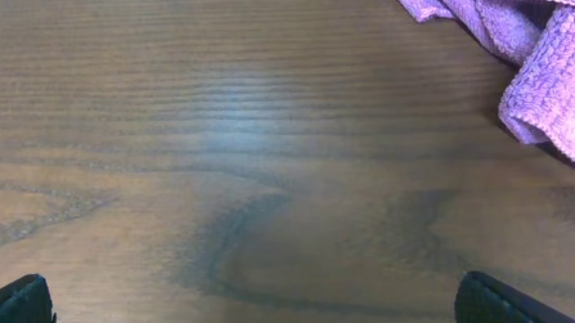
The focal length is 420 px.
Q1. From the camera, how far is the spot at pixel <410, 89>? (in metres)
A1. 0.224 m

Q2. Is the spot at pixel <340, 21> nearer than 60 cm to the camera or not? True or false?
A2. true

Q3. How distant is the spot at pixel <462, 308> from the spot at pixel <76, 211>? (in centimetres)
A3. 16.0 cm

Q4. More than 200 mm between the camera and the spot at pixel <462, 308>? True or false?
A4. false

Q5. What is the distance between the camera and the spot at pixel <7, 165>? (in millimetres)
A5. 188 mm

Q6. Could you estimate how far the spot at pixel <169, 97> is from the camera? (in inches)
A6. 8.3 in

